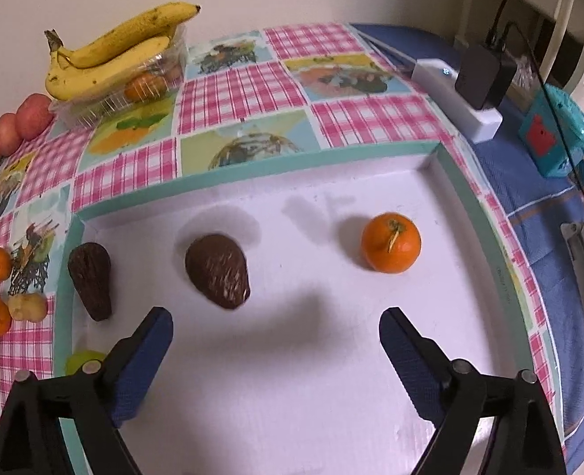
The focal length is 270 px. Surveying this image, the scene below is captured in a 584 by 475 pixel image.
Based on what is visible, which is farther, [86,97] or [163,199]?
[86,97]

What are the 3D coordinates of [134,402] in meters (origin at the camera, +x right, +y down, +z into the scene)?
(-0.050, 0.054, 0.065)

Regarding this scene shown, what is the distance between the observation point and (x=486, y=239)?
150 mm

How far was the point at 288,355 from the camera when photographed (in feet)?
0.482

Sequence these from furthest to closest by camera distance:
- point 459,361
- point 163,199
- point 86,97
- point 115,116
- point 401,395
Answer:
point 115,116, point 86,97, point 163,199, point 401,395, point 459,361

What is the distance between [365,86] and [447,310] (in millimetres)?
225

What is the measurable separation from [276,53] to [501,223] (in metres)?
0.329

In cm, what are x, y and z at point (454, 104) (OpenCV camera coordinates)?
(17.3, -13.8, 22.5)

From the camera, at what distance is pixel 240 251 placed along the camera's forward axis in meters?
0.159

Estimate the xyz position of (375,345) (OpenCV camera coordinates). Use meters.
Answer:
(0.050, 0.064, 0.147)

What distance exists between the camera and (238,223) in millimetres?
186

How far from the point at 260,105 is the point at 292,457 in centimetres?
27.8

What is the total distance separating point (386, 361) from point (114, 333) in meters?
0.179

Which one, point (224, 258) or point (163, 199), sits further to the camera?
point (163, 199)

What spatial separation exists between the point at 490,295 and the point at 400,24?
0.491 m

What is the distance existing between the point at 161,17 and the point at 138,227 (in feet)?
0.830

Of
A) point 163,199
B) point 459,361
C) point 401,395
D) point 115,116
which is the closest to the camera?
point 459,361

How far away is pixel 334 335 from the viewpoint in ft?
0.496

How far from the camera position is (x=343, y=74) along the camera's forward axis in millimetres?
263

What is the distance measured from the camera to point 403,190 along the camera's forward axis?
0.637ft

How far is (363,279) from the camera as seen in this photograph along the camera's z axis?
0.166 m

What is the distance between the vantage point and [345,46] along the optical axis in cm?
30.7

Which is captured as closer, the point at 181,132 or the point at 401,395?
the point at 401,395
